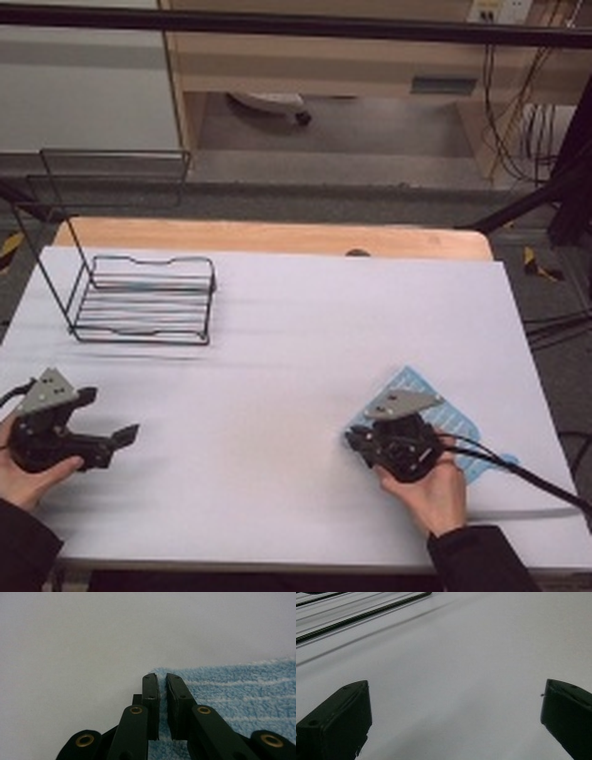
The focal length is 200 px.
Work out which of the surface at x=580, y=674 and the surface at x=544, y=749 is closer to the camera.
the surface at x=544, y=749
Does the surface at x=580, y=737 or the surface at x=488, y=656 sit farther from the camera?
the surface at x=488, y=656
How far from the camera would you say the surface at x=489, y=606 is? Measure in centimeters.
23.2 centimetres
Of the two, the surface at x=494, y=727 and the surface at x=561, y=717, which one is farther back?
the surface at x=494, y=727
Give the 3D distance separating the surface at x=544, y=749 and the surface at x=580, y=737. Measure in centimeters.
7.4 centimetres
